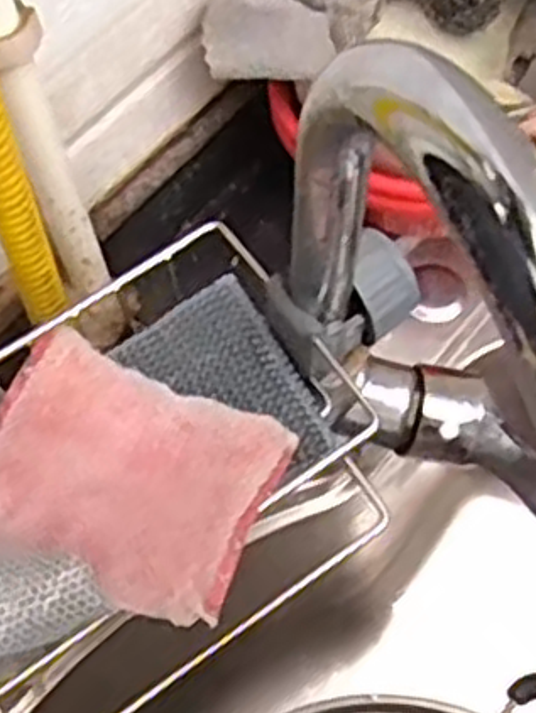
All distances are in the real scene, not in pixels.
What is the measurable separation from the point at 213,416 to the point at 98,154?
20.5cm

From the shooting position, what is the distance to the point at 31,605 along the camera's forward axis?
0.337m

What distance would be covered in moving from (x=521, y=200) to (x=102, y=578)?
210mm

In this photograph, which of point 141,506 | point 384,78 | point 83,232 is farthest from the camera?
point 83,232

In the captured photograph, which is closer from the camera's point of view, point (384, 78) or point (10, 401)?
point (384, 78)

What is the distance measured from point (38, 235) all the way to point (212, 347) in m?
0.082

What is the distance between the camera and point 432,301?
0.589 m

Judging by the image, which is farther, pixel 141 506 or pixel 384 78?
pixel 141 506

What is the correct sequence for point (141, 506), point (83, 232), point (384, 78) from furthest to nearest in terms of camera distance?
point (83, 232) > point (141, 506) > point (384, 78)

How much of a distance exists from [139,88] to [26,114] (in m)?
0.110

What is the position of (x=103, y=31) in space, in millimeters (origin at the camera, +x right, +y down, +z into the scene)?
(-76, -152, 482)

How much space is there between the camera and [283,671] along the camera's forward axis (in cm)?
64.8

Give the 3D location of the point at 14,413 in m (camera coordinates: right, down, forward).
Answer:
(-0.094, 0.021, 0.388)

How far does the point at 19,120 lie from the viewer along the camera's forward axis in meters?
0.433

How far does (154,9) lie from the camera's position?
0.502 meters

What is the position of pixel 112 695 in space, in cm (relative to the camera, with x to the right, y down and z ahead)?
(-7.4, 16.1, 50.7)

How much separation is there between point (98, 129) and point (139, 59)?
4.0cm

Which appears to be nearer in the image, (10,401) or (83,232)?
(10,401)

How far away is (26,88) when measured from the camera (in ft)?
1.385

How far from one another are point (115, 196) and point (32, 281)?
13.4cm

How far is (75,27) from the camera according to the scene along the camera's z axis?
463 millimetres

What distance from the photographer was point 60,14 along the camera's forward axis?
44.8 cm

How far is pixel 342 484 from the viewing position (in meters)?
0.569
